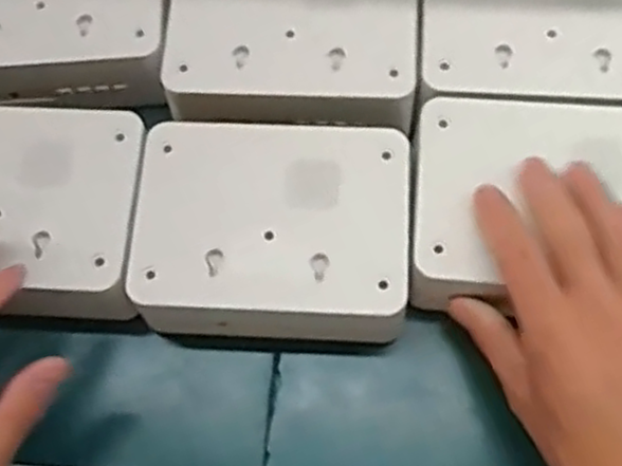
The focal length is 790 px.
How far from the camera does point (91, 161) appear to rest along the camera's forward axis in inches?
16.33

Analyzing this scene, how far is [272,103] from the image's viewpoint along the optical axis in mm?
425

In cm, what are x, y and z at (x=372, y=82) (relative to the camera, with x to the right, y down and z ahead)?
(3.3, -8.1, 42.5)

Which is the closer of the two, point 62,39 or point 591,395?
point 591,395

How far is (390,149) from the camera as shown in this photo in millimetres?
411

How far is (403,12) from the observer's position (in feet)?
1.437

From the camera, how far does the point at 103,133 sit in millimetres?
419

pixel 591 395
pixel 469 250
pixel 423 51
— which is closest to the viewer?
pixel 591 395

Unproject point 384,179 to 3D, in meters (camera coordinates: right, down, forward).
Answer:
(0.038, -0.028, 0.403)

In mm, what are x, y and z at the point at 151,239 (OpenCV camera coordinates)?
(-81, 3, 398)

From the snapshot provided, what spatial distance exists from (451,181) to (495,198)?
0.025 meters

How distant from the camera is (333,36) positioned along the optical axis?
17.12 inches

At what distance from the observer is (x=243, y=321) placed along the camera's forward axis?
399 mm

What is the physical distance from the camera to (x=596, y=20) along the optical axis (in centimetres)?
43.3

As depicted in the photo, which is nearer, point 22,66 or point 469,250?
point 469,250

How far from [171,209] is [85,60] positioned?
104mm

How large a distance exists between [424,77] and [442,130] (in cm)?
3.2

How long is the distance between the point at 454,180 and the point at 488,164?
0.063ft

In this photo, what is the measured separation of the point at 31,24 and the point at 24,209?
11.3cm

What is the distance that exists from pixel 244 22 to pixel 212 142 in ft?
0.243

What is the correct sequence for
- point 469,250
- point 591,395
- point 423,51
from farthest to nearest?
point 423,51 > point 469,250 > point 591,395

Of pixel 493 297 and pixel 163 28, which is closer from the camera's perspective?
pixel 493 297

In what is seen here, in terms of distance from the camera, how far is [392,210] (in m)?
0.397
